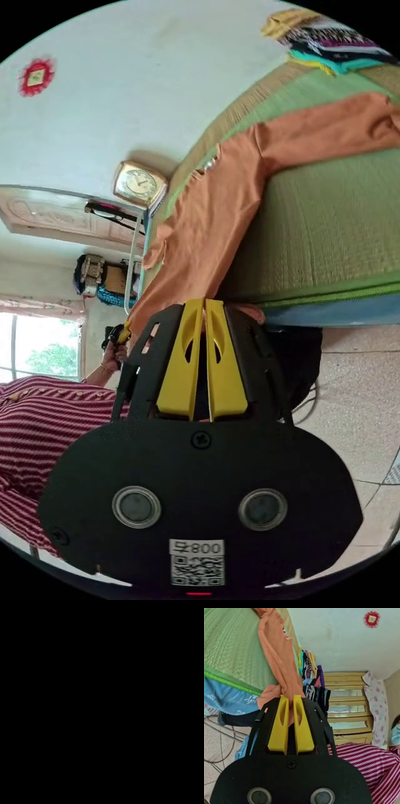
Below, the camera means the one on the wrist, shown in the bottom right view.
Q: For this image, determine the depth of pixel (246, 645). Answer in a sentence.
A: I'd estimate 7.4 in.
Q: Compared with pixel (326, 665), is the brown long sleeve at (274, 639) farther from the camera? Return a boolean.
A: False
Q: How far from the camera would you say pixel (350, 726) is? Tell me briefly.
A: 64.2 in, roughly.
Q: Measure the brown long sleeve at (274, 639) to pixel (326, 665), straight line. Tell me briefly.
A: Looks like 55.4 in.
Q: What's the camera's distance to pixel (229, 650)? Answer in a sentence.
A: The camera is 5.4 in from pixel (229, 650).
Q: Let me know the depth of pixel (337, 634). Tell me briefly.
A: About 30.3 in.
